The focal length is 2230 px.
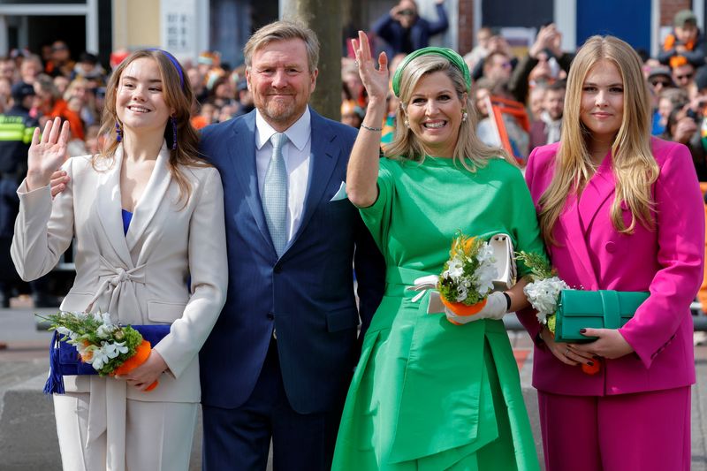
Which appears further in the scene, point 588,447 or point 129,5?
point 129,5

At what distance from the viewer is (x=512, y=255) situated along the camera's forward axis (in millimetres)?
7832

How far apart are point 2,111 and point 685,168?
18698mm

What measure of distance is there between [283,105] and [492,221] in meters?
0.97

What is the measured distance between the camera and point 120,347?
25.2 ft

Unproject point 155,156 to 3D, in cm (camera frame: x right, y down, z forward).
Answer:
(-75, -30, 841)

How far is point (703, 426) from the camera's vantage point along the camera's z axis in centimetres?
1137

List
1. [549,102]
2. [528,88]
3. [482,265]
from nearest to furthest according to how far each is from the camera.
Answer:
[482,265] < [549,102] < [528,88]

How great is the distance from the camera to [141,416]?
8023 millimetres

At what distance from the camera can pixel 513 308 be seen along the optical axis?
8.06 meters

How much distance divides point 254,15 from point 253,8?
0.35ft

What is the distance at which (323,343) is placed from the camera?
8.46 metres

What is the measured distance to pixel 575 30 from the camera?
31187 mm

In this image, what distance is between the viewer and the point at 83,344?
771 cm

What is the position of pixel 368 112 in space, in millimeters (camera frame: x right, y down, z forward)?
(51, -428, 7766)

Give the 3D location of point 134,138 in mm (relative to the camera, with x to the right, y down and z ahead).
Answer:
(-818, -363, 8328)

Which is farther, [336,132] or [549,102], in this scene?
[549,102]

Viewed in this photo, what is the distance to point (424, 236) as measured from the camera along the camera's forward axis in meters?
8.00

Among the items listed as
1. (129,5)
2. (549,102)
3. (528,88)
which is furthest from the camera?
(129,5)

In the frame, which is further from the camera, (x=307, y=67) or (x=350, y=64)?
(x=350, y=64)

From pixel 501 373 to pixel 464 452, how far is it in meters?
0.35

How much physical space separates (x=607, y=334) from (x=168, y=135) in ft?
6.26

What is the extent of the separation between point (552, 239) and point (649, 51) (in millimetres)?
22841
